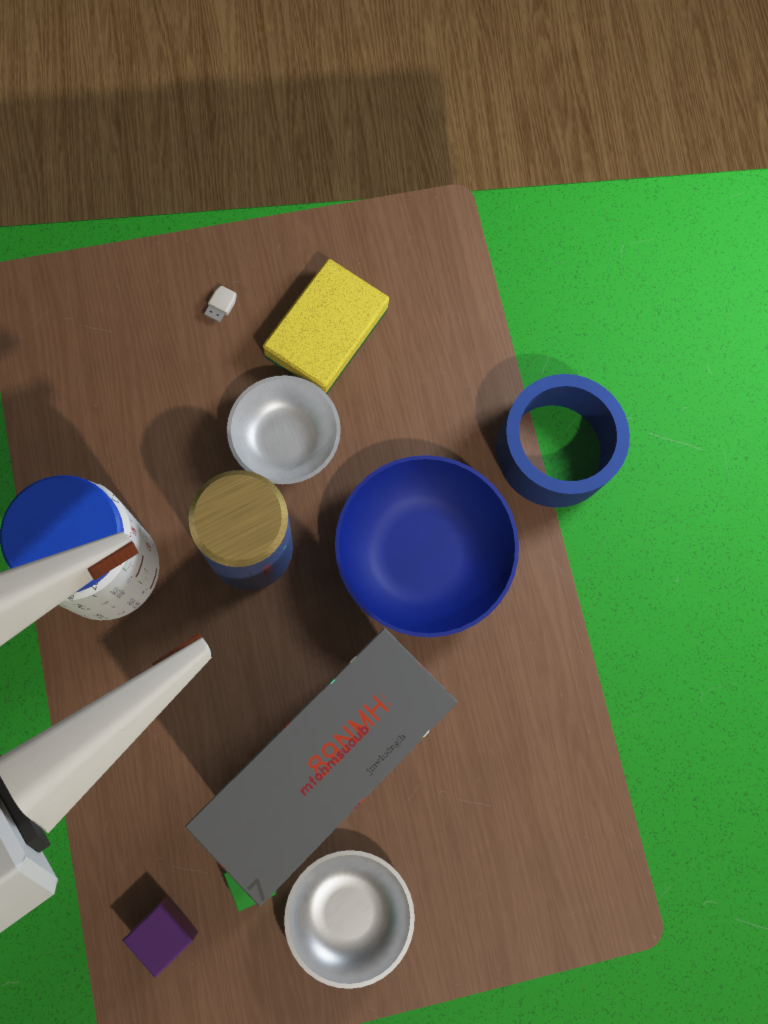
Which has the larger distance to the camera, the box near column 320, row 766 or the cube near column 160, row 937?
A. the box
B. the cube

B. the cube

How distant is the spot at pixel column 446, row 630 from the box near column 320, row 766?
A. 33 centimeters
B. 21 centimeters

B. 21 centimeters

Depth reading at the plug near column 220, row 303?
A. 119 centimeters
B. 172 centimeters
C. 82 centimeters

C. 82 centimeters

